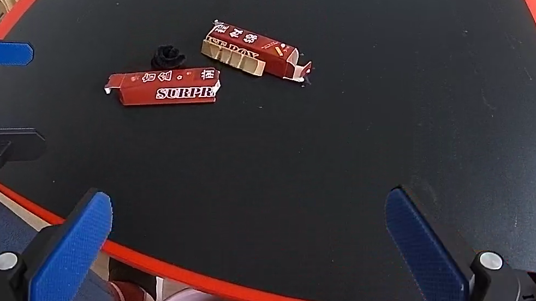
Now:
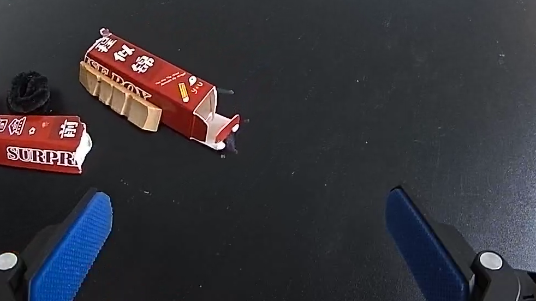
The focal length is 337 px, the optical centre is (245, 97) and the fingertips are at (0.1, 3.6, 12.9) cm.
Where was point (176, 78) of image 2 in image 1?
[273, 45]
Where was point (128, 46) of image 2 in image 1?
[237, 29]
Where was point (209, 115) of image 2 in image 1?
[295, 63]
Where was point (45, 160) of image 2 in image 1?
[189, 95]
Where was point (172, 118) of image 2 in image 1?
[272, 67]
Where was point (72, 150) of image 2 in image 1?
[212, 86]
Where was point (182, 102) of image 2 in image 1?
[279, 56]
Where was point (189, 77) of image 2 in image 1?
[280, 43]
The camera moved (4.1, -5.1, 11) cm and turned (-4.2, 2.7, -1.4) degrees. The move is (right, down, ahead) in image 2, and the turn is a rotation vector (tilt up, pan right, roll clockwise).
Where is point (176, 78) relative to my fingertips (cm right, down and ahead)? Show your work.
Same point in image 1: (273, 45)
Lens distortion: small
Corrected for the turn = (273, 45) rotated by (4.2, -2.7, 1.4) degrees = (259, 20)
Parallax in x = 259 - 176 = 83 px
Pixels from centre = 259 - 245 = 14 px
Depth = (focal length * move right - pixels from centre * move ahead) / parallax = (337 * 4.1 - 14 * 11) / 83 = (1381.7 - 154) / 83 = 1227.7 / 83 = 14.8 cm
Right of the camera = (x - centre x) * depth / focal length = (176 - 245) * 14.8 / 337 = -3.0 cm
Down from the camera = (y - centre y) * depth / focal length = (78 - 97) * 14.8 / 337 = -0.8 cm
From the fingertips = (right, down, depth) - fingertips = (-3.0, -0.8, 14.8) - (0.1, 3.6, 12.9) = (-3.1, -4.4, 1.9) cm
Would closing now pinch that exact spot? no
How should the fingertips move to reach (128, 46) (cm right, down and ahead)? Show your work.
Same point in image 1: (237, 29)
Lens distortion: small
Corrected for the turn = (237, 29) rotated by (4.2, -2.7, 1.4) degrees = (223, 2)
Parallax in x = 223 - 128 = 95 px
Pixels from centre = 223 - 245 = -22 px
Depth = (focal length * move right - pixels from centre * move ahead) / parallax = (337 * 4.1 - (-22) * 11) / 95 = (1381.7 - (-242)) / 95 = 1623.7 / 95 = 17.1 cm
Right of the camera ≈ -6.3 cm
Down from the camera ≈ -2.8 cm
From the fingertips = (right, down, depth) - fingertips = (-6.3, -2.8, 17.1) - (0.1, 3.6, 12.9) = (-6.4, -6.4, 4.2) cm
Would closing now pinch that exact spot? no
